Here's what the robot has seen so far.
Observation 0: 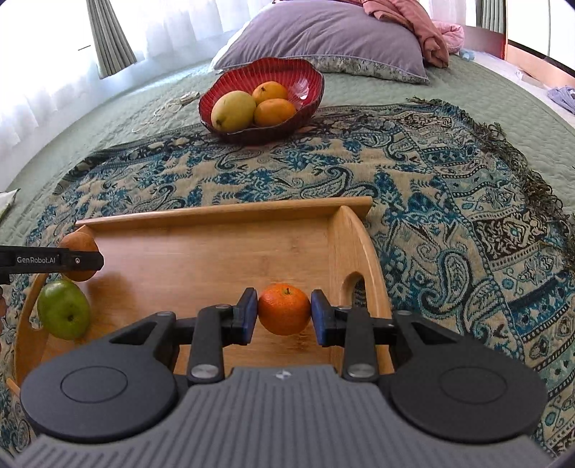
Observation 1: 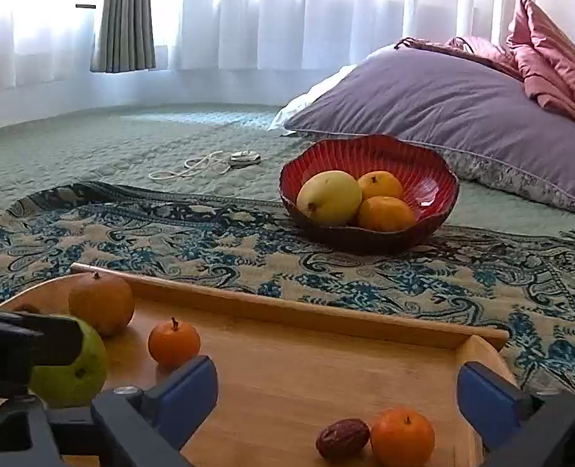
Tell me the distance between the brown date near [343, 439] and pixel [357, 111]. 833 mm
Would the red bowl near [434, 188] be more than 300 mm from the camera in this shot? yep
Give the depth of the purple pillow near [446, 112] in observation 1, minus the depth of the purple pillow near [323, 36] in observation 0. 270 mm
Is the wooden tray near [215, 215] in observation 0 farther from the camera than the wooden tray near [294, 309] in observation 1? nope
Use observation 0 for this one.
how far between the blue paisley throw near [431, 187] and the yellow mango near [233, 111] 295 mm
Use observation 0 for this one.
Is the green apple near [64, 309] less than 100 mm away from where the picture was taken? nope
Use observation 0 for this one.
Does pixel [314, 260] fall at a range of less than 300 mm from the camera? yep
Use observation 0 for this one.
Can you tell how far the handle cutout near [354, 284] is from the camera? 187 mm
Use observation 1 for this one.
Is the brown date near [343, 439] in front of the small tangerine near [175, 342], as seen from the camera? yep
